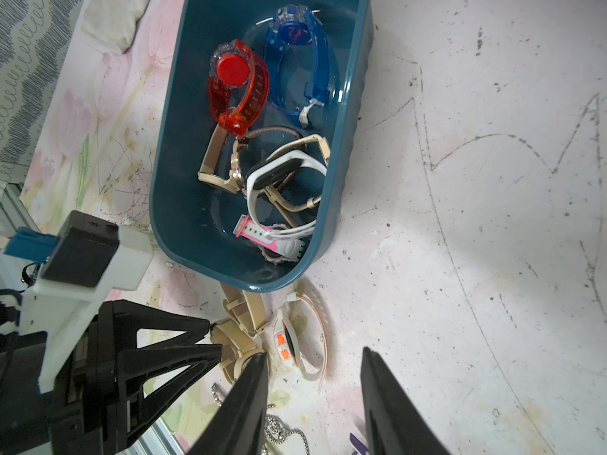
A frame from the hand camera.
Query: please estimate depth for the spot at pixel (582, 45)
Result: 6 in
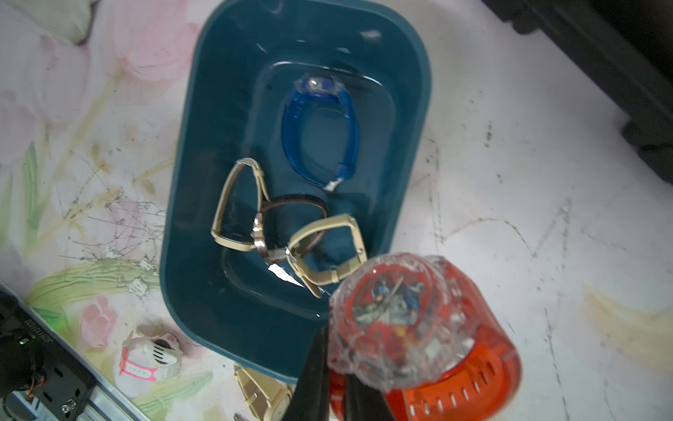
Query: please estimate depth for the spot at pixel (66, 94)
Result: 11 in
